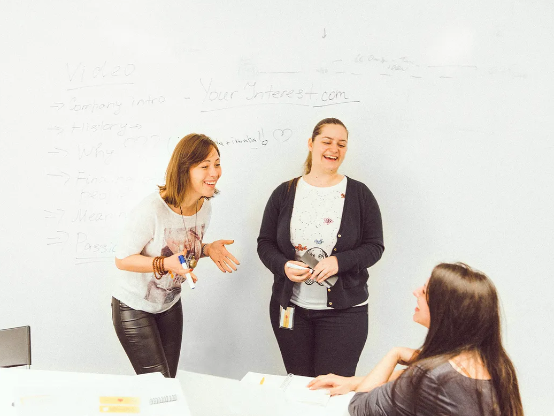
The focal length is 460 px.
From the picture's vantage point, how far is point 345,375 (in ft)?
6.85

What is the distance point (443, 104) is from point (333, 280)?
1.02m

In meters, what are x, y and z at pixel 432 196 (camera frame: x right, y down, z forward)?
(0.79, -0.06, 2.29)

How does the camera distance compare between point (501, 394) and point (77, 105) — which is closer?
point (501, 394)

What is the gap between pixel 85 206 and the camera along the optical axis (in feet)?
8.82

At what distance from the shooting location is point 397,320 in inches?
95.3

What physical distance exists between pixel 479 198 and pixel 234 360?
1626 millimetres

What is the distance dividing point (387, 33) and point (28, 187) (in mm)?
2200

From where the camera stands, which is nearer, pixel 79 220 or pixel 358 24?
pixel 358 24

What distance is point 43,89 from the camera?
2649 mm

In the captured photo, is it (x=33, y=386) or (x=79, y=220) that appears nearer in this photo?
(x=33, y=386)

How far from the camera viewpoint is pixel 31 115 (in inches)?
105

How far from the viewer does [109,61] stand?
102 inches

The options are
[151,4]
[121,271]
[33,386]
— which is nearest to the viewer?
[33,386]

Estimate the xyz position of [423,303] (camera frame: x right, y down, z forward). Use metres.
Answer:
(0.45, 0.29, 1.39)

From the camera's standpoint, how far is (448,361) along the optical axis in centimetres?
122

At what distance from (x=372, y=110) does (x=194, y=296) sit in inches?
57.3

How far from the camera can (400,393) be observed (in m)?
1.23

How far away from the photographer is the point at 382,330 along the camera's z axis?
2.44 metres

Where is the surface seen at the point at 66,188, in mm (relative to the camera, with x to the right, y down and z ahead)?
(-1230, -113, 2692)

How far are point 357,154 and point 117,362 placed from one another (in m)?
1.91

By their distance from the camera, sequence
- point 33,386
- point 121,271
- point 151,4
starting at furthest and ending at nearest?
point 151,4 → point 121,271 → point 33,386

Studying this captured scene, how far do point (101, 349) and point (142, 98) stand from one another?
5.02ft
